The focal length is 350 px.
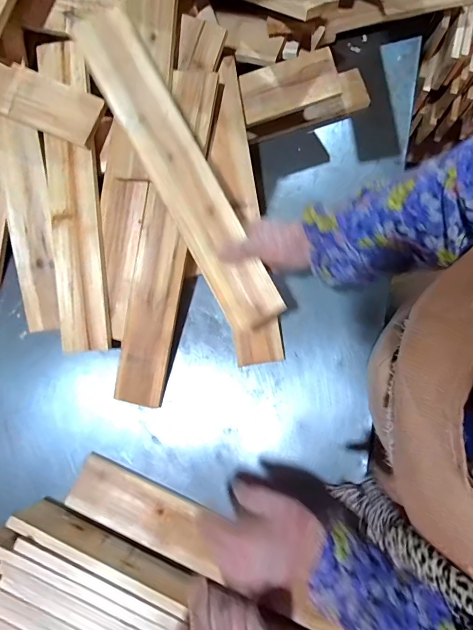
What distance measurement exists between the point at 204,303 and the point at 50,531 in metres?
0.398

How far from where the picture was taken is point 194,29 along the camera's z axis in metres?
0.525

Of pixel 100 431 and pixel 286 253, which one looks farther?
pixel 100 431

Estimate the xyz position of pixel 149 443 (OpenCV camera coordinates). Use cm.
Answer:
(-14.2, 20.9, 57.5)

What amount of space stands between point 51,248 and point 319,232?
43.3cm

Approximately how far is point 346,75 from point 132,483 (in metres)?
0.815

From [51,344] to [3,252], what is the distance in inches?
7.24

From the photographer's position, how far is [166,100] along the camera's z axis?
1.536 feet

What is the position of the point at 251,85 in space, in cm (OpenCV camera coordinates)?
(2.5, -39.0, 57.3)

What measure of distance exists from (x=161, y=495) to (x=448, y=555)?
427 mm

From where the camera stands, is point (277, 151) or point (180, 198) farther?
point (277, 151)

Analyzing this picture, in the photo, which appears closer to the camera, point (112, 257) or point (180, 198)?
point (180, 198)

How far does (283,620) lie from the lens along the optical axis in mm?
510

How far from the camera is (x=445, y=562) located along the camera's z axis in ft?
0.762

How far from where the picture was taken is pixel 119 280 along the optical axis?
564 millimetres

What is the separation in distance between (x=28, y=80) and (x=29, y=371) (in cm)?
46.3

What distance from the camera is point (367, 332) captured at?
0.591 m

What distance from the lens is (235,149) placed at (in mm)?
555

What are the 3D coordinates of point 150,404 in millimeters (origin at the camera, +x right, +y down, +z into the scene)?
(-139, 145, 570)

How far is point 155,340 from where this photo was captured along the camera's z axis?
567 millimetres

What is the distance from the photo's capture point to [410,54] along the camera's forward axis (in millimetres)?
649

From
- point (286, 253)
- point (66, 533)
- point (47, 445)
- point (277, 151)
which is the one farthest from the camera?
point (277, 151)

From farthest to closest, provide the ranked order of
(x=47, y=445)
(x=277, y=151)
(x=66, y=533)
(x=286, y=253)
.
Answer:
(x=277, y=151) > (x=47, y=445) > (x=66, y=533) > (x=286, y=253)
